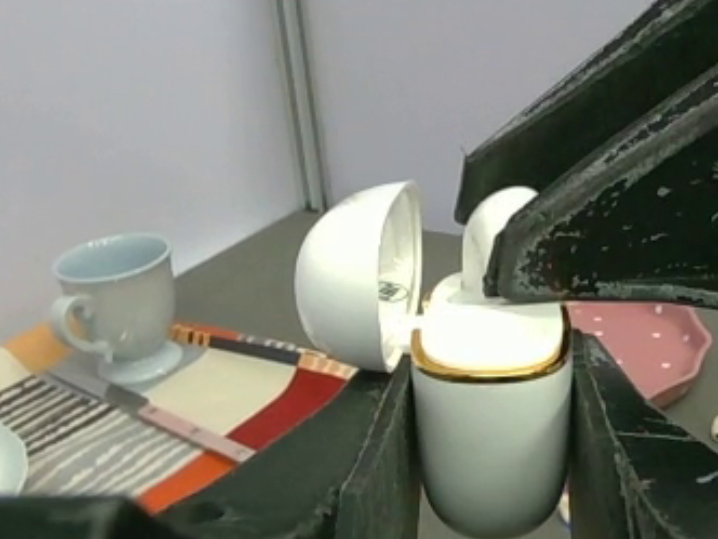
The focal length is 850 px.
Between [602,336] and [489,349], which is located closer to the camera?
[489,349]

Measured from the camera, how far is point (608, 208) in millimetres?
124

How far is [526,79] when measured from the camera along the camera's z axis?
830 millimetres

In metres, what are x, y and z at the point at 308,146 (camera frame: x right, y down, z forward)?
(-0.058, -0.147, 1.025)

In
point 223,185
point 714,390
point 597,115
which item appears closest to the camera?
point 597,115

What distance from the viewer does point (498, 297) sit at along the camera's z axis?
0.13m

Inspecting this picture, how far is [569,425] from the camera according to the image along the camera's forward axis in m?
0.12

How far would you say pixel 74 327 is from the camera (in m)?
0.65

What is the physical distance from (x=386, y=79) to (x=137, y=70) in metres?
0.26

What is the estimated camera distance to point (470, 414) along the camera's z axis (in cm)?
10.9

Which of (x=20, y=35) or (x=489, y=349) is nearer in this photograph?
(x=489, y=349)

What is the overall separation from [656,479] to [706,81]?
0.07 m

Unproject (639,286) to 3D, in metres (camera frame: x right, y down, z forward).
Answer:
(0.045, 0.003, 0.132)

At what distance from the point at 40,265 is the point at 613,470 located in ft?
2.49

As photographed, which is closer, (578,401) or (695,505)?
(695,505)

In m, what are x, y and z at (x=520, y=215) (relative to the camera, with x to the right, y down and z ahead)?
(0.025, -0.008, 0.127)

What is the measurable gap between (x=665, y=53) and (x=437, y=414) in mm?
72

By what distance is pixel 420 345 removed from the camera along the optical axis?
11.7cm

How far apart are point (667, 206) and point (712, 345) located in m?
0.55

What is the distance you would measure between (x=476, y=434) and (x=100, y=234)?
0.77m

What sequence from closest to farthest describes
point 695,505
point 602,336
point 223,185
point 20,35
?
point 695,505, point 602,336, point 20,35, point 223,185

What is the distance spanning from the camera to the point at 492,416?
109mm

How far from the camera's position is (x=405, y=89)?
92.3 cm
